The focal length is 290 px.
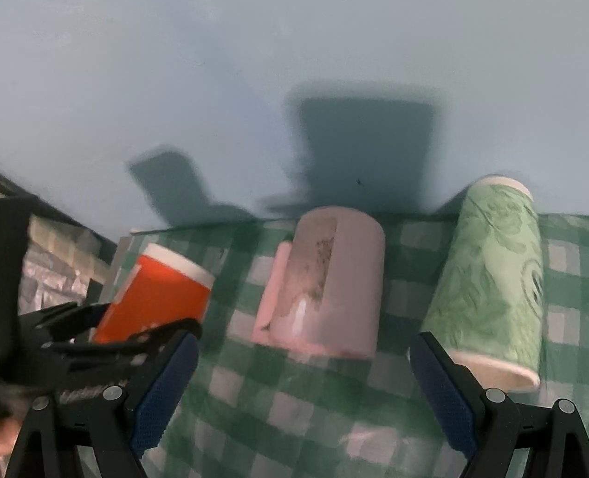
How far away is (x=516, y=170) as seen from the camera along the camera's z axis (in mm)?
152

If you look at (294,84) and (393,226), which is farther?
(393,226)

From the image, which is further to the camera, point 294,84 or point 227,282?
point 227,282

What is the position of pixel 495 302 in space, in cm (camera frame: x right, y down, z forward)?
(9.8, 2.9, 11.2)

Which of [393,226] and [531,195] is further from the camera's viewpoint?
[393,226]

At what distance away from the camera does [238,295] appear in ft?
0.897

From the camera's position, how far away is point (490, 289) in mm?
118

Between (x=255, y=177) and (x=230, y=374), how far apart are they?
17.7cm

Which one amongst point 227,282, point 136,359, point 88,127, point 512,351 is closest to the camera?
point 512,351

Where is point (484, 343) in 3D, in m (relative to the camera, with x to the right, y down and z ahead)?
(0.086, 0.046, 0.103)

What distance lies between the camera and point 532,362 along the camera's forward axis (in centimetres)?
9.2

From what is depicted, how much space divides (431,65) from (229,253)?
0.842 feet

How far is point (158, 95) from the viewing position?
0.547 ft

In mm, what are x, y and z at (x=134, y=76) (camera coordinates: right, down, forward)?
(-109, -113, 151)

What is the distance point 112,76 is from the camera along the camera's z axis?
0.490 ft

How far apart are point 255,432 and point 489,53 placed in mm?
305

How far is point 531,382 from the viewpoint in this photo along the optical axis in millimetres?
92

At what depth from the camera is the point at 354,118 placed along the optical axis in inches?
6.39

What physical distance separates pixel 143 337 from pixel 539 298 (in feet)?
0.715

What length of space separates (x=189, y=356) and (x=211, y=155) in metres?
0.169

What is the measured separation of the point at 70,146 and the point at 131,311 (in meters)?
0.228

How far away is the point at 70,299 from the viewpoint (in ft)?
1.497

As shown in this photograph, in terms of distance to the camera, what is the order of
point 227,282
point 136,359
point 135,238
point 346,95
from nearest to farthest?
point 136,359 → point 346,95 → point 227,282 → point 135,238
